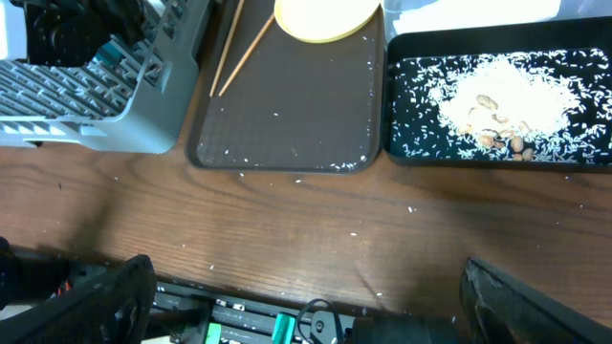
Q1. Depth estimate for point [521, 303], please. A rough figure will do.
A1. ~3 inches

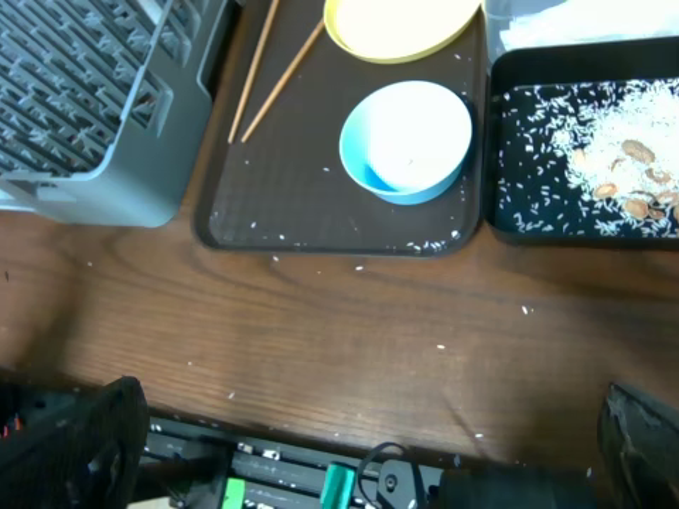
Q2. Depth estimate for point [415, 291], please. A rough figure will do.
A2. ~16 inches

